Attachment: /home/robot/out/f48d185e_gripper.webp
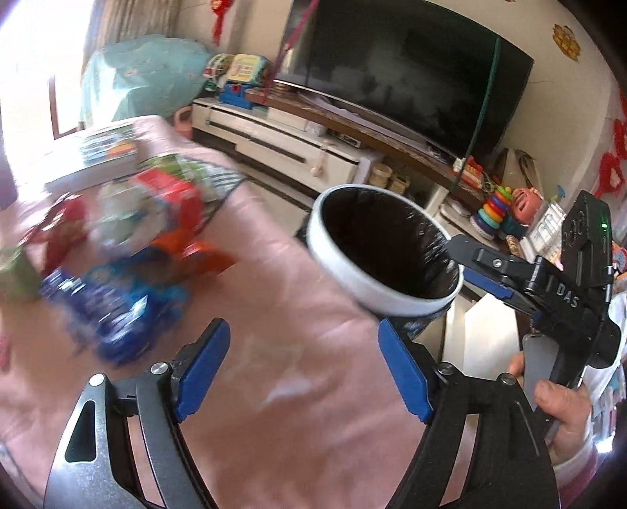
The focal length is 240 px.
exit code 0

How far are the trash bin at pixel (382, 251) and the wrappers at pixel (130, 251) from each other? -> 0.34m
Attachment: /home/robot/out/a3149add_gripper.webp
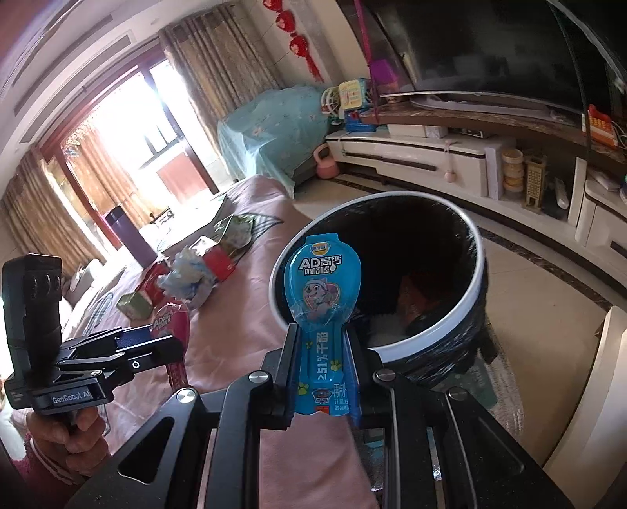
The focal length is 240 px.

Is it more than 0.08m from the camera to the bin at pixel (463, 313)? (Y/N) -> Y
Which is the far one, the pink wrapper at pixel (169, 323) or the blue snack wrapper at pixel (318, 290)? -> the pink wrapper
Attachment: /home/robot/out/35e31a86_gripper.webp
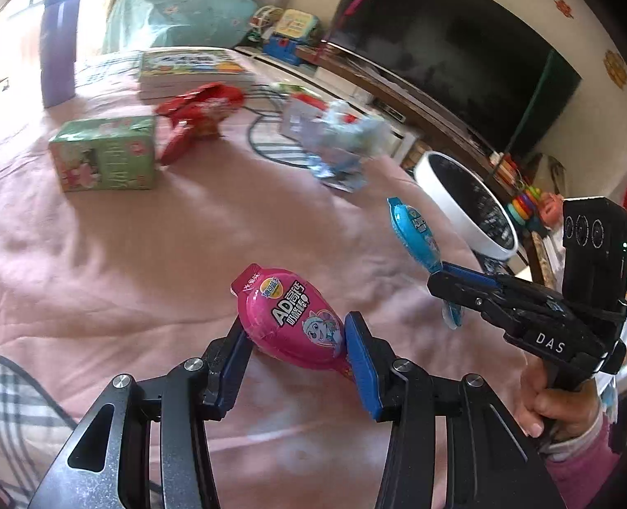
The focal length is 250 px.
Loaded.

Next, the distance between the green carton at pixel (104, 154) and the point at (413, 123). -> 1.25m
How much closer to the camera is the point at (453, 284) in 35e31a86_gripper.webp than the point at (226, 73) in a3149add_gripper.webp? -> 1.58m
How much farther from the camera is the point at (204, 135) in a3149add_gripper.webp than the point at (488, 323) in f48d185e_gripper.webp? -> 1.41m
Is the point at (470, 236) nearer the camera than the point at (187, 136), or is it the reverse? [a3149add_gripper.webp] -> the point at (470, 236)
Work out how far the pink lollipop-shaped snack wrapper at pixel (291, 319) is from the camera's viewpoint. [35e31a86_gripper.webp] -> 0.10m
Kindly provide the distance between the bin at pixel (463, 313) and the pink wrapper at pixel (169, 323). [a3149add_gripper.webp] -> 0.21m
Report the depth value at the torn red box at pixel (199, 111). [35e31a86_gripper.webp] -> 0.15m
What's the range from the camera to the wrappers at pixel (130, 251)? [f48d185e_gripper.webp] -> 0.15m
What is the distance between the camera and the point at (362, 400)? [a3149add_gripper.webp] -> 0.07m
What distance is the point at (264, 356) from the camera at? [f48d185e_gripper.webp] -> 0.16m
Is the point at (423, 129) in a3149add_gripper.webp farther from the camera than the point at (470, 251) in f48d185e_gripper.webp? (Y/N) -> Y
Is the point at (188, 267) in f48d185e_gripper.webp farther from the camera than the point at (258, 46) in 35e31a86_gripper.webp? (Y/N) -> N
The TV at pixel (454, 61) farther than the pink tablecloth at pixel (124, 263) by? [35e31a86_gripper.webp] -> 0.66m
